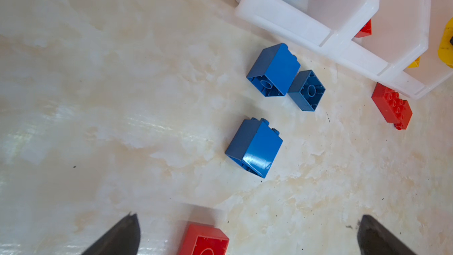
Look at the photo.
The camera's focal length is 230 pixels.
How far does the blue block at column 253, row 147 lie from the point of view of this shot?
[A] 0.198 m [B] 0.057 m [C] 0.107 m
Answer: A
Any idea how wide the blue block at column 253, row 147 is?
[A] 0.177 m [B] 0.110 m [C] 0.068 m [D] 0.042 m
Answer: D
